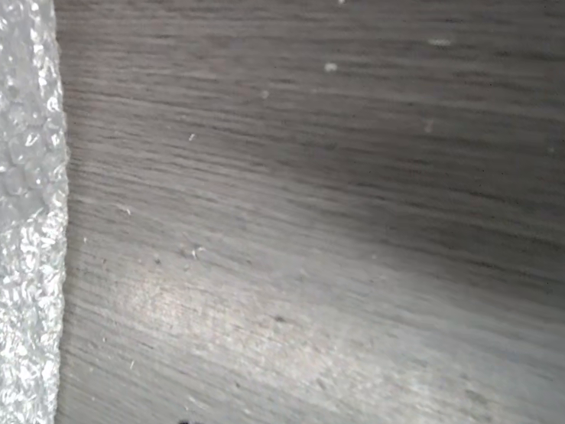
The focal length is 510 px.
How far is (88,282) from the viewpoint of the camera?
166mm

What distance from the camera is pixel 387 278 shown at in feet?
0.439

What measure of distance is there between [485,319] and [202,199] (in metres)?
0.069

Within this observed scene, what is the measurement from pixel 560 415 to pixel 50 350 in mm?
145

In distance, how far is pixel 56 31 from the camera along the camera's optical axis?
0.467 ft

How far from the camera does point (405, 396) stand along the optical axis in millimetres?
140

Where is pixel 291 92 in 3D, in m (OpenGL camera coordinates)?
(0.001, 0.027, -0.128)

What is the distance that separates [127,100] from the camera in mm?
142

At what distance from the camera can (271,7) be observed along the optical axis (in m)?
0.124

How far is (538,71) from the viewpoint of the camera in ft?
0.371

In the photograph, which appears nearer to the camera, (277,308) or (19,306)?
(277,308)

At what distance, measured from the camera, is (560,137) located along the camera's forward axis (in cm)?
11.5

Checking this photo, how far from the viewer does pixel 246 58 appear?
12.9 centimetres

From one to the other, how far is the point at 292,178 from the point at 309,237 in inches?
0.57

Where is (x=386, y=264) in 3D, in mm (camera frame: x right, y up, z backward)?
(22, -11, -133)

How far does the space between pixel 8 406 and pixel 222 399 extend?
98 millimetres

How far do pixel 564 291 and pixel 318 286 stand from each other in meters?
0.048

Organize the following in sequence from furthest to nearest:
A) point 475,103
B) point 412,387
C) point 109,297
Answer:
point 109,297
point 412,387
point 475,103

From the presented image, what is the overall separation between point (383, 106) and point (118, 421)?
13.0 cm

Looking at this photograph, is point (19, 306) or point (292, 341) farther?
point (19, 306)

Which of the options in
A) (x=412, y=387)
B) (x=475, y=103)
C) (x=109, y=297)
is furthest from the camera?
(x=109, y=297)

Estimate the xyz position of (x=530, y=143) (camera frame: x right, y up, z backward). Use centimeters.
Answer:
(4.5, 1.3, -11.7)

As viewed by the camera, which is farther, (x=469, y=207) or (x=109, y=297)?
(x=109, y=297)
